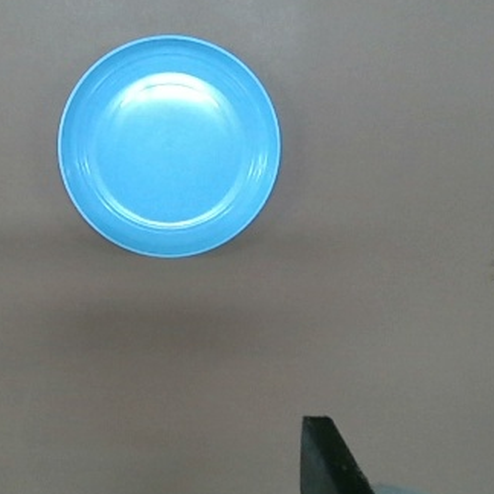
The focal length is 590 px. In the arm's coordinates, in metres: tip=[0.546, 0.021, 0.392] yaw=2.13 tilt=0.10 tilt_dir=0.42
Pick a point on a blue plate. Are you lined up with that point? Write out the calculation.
Blue plate: at (170, 131)
Spot straight below the gripper: (161, 194)
Offset right in the image ≈ 0.009 m
Offset up in the image ≈ 0.057 m
Image right, in the arm's axes = (cos(yaw), sin(yaw)) = (cos(2.13), sin(2.13)) = (-0.531, 0.848)
Image up, in the arm's axes = (-sin(yaw), cos(yaw)) = (-0.848, -0.531)
Move = offset right · image right + offset up · image up = 0.009 · (-0.531, 0.848) + 0.057 · (-0.848, -0.531) = (-0.053, -0.023) m
Target = tip + move = (0.546, 0.021) + (-0.053, -0.023) = (0.493, -0.002) m
Length of the move = √((-0.053)² + (-0.023)²) = 0.058 m
Lined up (within 0.02 m)? 0.058 ≥ 0.02, so no
